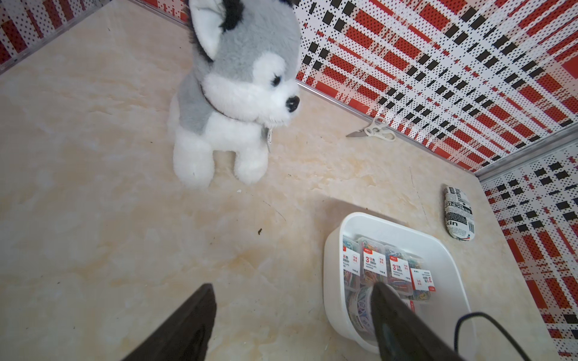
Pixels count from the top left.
1. Relative to the claw's center line in the wrist camera, how far up or down is the white storage box at 440,312 (cm)? Round it. Answer in JSON. Use signs: + is up.
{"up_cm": -26}
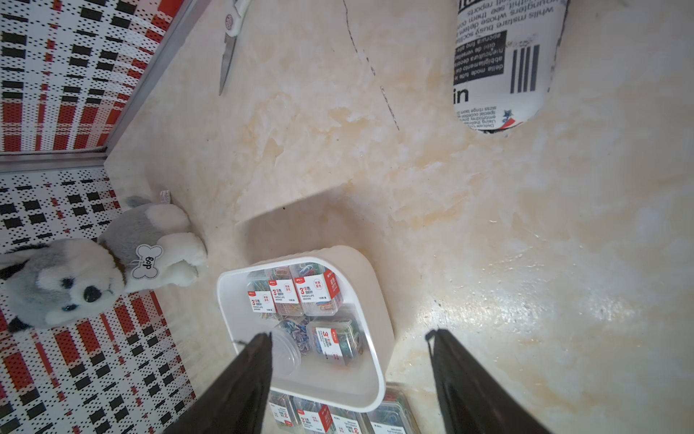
2. Relative to the claw's center line in the wrist camera, how far up or down is the white storage box at 350,387 (cm)? Round it. Answer in JSON. Positive means up.
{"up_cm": -21}
